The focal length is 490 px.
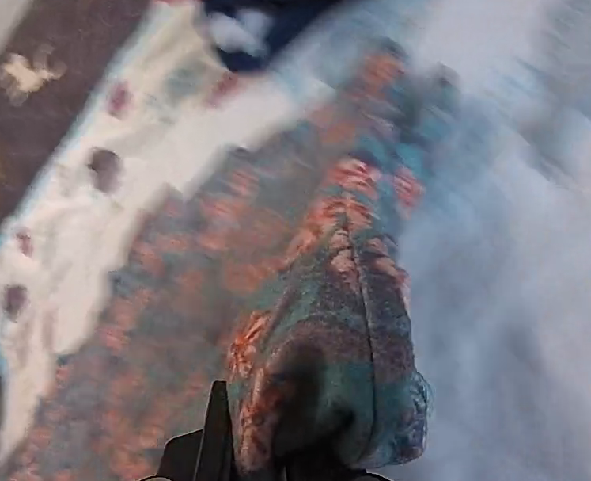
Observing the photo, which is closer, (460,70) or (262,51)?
(460,70)

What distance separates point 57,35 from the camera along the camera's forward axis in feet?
3.588

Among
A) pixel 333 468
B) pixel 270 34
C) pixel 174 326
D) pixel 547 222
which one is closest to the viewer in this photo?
pixel 333 468

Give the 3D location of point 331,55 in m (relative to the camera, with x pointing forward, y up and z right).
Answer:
(0.340, 0.135, 0.028)

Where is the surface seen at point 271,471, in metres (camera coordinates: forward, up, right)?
(0.090, -0.046, -0.004)

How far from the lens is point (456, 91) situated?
22.1cm

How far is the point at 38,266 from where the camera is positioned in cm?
109.8

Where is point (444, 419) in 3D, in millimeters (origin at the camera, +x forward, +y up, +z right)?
(143, -56, 48)

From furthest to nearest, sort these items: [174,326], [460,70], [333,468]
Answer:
[174,326], [460,70], [333,468]

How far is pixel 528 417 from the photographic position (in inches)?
4.94

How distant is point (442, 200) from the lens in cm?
19.0

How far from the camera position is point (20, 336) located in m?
1.095

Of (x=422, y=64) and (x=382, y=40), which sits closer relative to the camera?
(x=422, y=64)

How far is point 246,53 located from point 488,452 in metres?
0.347

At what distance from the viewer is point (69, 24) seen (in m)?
1.071

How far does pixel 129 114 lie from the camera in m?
0.872

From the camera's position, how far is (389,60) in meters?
0.276

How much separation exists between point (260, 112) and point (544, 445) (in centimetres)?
32.0

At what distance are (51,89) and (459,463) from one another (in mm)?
1288

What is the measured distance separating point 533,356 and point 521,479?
37 millimetres

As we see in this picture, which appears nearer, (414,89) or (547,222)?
(547,222)

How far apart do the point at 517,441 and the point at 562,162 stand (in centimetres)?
10.0

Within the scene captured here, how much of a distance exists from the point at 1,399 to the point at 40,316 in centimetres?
47.2
